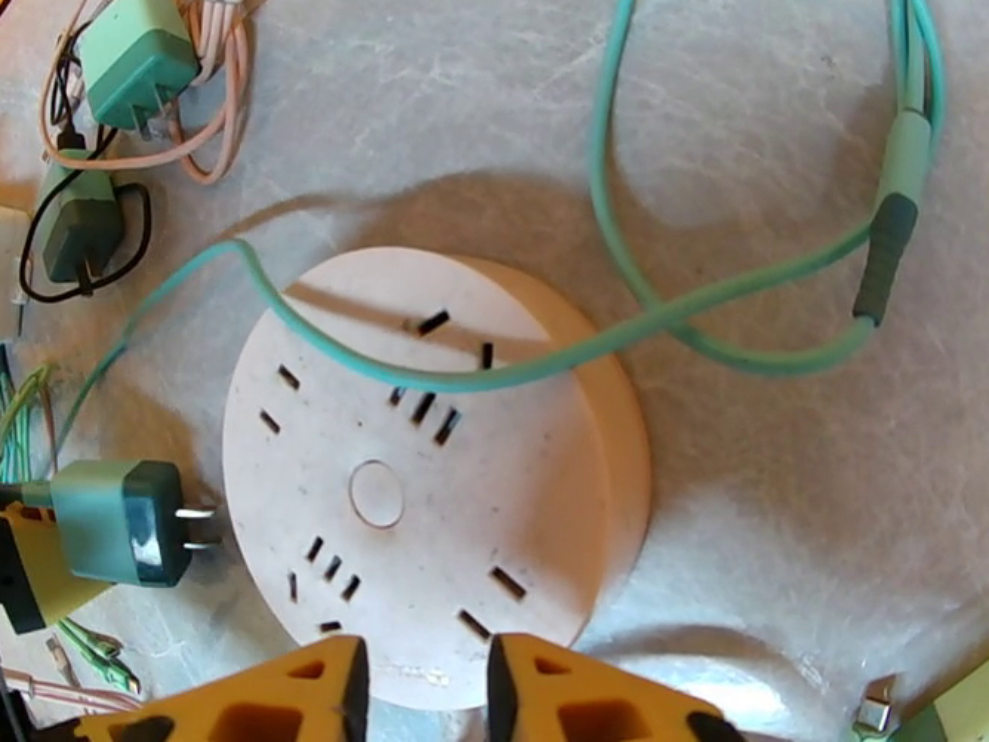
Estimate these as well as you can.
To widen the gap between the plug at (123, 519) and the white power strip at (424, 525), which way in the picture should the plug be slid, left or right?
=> left
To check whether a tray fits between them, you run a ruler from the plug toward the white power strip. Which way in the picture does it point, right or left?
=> right
